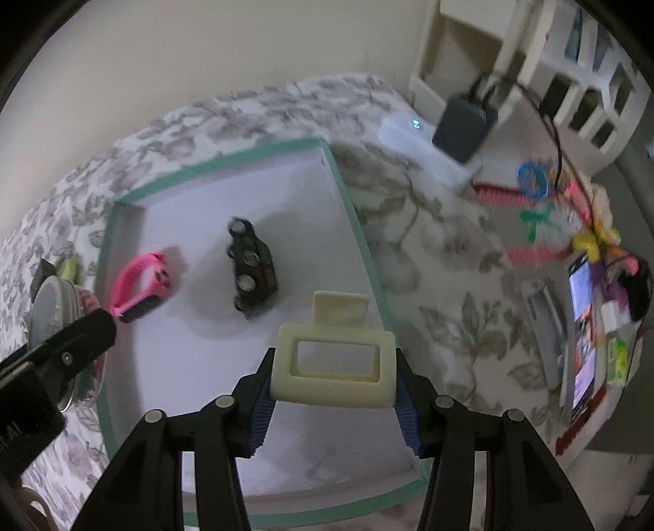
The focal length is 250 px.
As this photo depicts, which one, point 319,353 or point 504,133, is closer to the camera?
point 319,353

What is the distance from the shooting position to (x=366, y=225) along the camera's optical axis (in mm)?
208

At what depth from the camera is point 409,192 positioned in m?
0.223

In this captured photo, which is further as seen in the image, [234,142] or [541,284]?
[234,142]

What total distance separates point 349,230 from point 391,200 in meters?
0.057

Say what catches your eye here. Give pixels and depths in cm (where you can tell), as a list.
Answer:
- lit phone (583, 327)
- black toy car (251, 266): 15.6 cm
- tin (53, 311)
- pink wristband (141, 286)

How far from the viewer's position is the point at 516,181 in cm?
25.2

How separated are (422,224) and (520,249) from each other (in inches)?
5.35

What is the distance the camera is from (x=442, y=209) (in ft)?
0.716

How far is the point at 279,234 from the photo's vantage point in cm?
19.8

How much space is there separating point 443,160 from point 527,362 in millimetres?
210

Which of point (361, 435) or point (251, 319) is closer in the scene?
point (361, 435)

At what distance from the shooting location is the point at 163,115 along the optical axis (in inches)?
11.13

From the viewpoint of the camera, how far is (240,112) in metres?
0.270

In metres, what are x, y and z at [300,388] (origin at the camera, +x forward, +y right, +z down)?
(0.091, -0.012, 0.039)

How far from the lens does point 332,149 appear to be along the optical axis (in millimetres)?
241

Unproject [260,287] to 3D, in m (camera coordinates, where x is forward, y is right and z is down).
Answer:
(0.151, -0.044, 0.000)

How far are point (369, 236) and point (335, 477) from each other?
187mm
